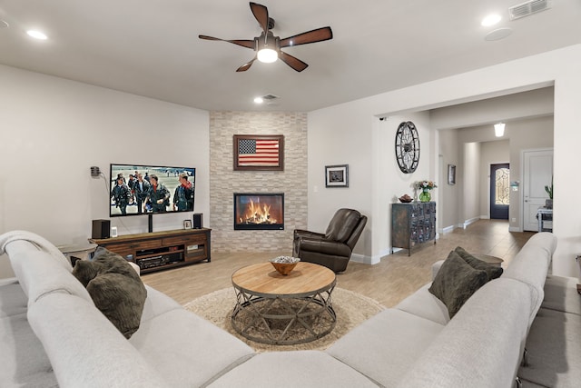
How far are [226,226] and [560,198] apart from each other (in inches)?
189

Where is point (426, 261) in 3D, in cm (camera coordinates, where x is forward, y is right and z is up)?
(462, 224, -111)

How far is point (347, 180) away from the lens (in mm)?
4887

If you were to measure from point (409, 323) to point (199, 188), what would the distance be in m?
4.39

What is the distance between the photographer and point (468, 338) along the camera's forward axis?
2.49ft

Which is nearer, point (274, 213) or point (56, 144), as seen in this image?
point (56, 144)

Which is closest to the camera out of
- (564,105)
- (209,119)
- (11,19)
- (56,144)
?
(11,19)

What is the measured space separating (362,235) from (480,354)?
4.07 metres

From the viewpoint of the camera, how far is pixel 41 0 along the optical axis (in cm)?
219

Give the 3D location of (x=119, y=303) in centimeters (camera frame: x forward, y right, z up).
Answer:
(143, -87, -56)

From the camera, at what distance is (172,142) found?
484 centimetres

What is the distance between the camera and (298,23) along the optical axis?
249 centimetres

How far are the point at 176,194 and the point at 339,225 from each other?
268 centimetres

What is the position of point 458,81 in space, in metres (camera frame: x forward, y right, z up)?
(3.64, 2.19, 1.47)

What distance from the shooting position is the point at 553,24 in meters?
2.53

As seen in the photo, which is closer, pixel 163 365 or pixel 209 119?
pixel 163 365

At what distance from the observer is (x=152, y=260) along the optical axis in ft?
13.5

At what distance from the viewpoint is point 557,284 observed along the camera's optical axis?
75.7 inches

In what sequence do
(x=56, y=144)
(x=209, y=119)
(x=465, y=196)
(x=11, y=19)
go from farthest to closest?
(x=465, y=196), (x=209, y=119), (x=56, y=144), (x=11, y=19)

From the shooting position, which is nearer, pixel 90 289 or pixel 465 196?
pixel 90 289

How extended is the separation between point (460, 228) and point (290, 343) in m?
7.78

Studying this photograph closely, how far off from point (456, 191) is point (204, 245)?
24.4ft

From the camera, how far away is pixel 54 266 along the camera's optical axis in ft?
4.40
